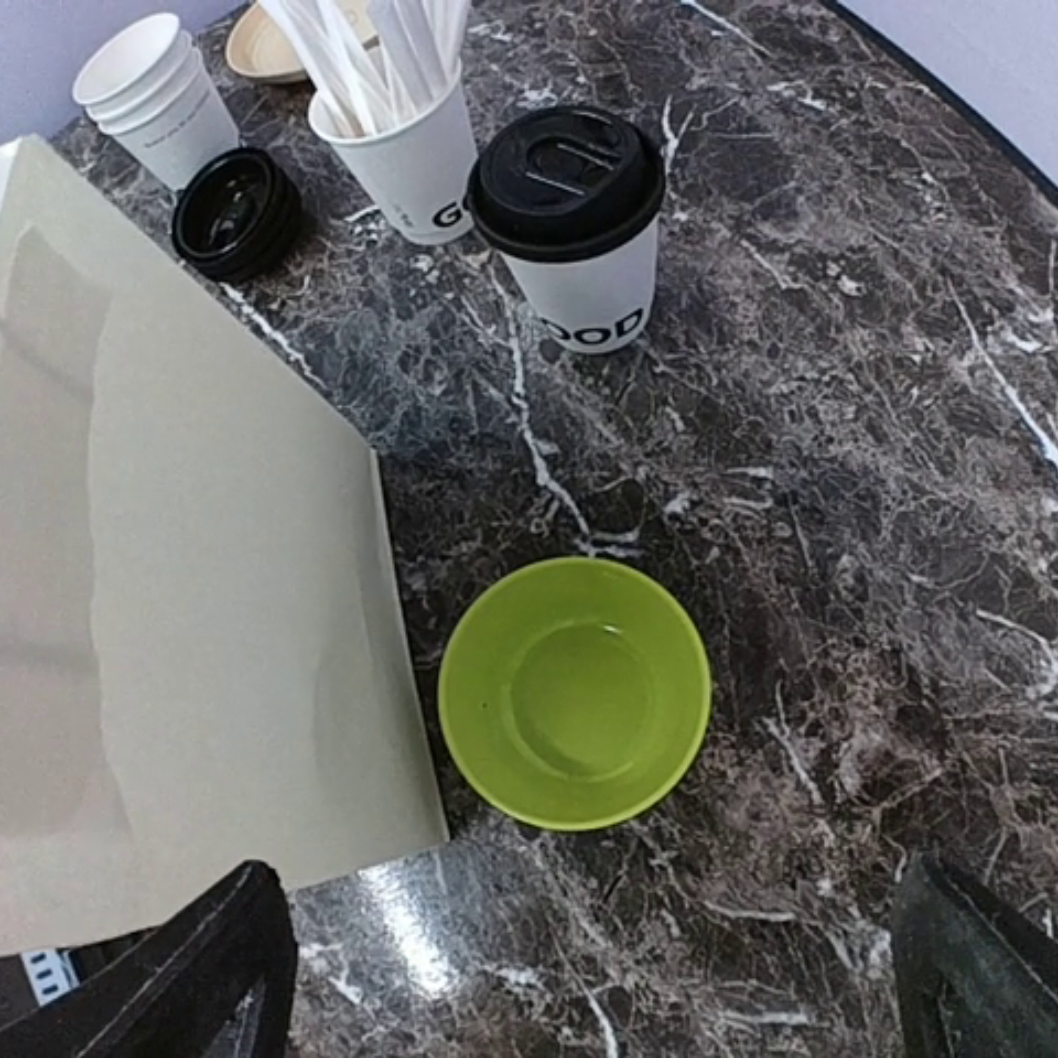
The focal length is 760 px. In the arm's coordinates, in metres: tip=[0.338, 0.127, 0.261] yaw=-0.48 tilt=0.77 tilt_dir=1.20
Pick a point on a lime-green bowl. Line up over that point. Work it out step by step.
Lime-green bowl: at (574, 691)
Where the gripper would land: (659, 813)
Offset right in the picture ~ -0.037 m
Offset up in the picture ~ 0.058 m
Picture right, in the arm's axes = (cos(yaw), sin(yaw)) = (cos(-0.48), sin(-0.48)) = (0.887, -0.462)
Picture up, in the arm's axes = (-sin(yaw), cos(yaw)) = (0.462, 0.887)
Move = offset right * picture right + offset up * picture up = -0.037 * (0.887, -0.462) + 0.058 * (0.462, 0.887) = (-0.006, 0.069) m
Target = tip + move = (0.338, 0.127) + (-0.006, 0.069) = (0.332, 0.196) m
Length of the move = sqrt((-0.006)**2 + 0.069**2) = 0.069 m
Lined up before moving (within 0.02 m)? 0.069 >= 0.02, so no
